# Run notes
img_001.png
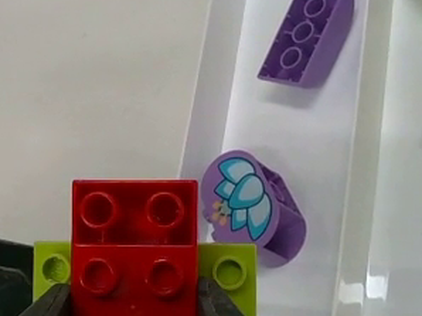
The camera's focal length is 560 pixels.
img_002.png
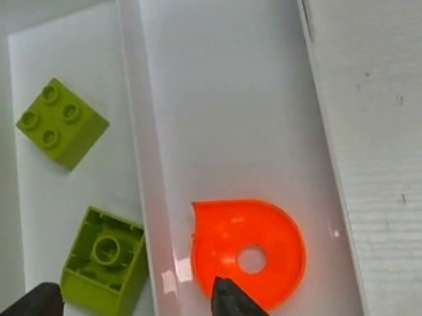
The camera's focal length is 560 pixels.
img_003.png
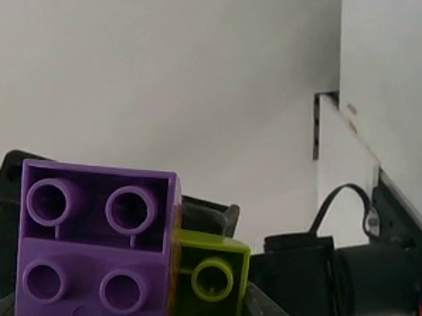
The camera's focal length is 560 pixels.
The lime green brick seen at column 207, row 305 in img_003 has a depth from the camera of 128 millimetres.
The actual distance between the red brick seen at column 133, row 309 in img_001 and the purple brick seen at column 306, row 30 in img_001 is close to 243 millimetres.
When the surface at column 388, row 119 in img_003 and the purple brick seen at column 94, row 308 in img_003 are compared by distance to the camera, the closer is the purple brick seen at column 94, row 308 in img_003.
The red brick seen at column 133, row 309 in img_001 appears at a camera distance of 130 millimetres.
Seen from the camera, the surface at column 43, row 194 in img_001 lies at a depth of 467 millimetres.
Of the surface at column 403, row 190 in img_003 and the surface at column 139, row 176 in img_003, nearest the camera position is the surface at column 139, row 176 in img_003.
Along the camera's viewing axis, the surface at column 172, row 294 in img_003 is 116 millimetres out.
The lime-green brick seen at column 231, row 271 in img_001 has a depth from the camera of 151 millimetres.
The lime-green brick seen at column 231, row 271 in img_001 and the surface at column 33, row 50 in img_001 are 476 millimetres apart.
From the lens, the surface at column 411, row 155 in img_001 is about 290 millimetres away.
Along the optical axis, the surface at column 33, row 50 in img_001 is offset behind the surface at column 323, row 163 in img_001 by 249 millimetres.
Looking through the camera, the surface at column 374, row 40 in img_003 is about 536 millimetres away.
